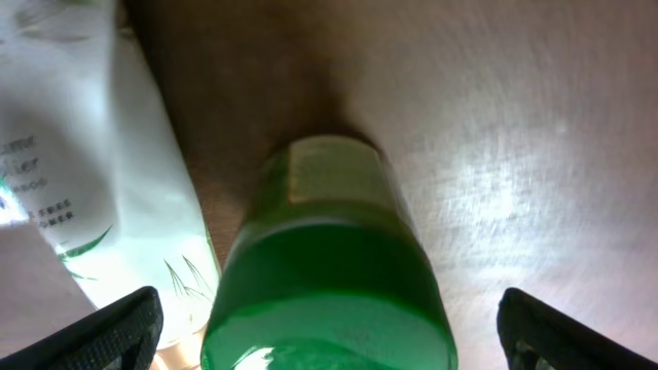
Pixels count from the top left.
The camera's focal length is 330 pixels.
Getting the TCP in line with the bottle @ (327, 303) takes zero centimetres to the right and two centimetres up.
